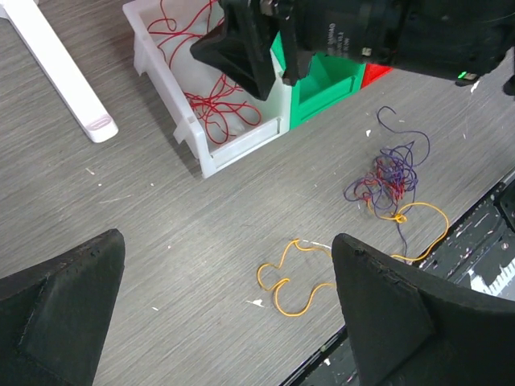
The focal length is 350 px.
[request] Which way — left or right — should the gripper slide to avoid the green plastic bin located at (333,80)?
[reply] left
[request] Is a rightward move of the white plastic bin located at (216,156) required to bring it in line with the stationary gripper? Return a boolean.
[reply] true
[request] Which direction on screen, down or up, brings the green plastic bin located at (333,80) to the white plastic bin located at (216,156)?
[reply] down
